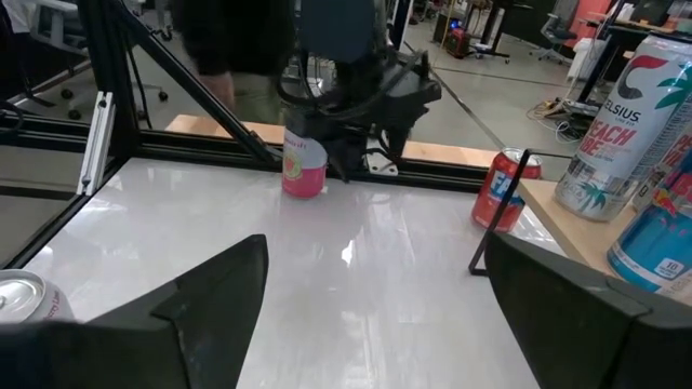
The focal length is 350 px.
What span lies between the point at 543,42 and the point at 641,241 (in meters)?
6.401

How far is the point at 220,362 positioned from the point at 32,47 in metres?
3.231

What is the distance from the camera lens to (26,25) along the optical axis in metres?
2.260

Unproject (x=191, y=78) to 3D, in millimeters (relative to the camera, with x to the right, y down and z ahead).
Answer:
(-222, -168, 504)

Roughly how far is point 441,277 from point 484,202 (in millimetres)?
148

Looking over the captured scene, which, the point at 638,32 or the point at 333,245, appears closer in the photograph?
the point at 333,245

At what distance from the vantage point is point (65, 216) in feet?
1.431

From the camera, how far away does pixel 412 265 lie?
45.6cm

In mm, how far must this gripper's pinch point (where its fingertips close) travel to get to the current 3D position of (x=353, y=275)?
328

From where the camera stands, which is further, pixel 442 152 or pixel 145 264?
pixel 442 152

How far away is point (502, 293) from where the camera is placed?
0.097 m

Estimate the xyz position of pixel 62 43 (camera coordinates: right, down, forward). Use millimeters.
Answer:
(-1887, -1004, 2310)

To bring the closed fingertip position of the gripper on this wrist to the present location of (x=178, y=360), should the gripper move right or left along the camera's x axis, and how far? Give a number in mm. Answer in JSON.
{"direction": "left", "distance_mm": 39}

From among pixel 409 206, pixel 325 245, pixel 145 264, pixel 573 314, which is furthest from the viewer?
pixel 409 206

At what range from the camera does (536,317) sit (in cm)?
8.2

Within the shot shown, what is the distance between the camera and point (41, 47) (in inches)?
93.91

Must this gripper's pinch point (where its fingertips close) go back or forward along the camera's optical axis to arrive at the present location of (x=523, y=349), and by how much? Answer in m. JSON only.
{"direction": "back", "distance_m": 0.021}

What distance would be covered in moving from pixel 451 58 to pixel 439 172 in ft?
16.554

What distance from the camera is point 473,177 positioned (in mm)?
656

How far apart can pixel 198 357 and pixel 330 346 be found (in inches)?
11.97

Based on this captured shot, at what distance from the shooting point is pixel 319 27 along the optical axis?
272 millimetres

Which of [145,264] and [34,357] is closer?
[34,357]

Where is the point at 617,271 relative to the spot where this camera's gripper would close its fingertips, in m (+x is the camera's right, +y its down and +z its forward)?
(0.197, 0.040, 0.154)

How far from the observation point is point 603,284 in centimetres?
7.0

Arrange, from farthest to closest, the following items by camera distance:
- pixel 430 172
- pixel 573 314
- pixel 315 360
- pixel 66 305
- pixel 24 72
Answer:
pixel 24 72 > pixel 430 172 > pixel 315 360 > pixel 66 305 > pixel 573 314

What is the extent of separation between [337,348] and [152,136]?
0.474 m

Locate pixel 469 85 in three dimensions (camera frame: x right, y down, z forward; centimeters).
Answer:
(151.8, -132.2, 425.2)
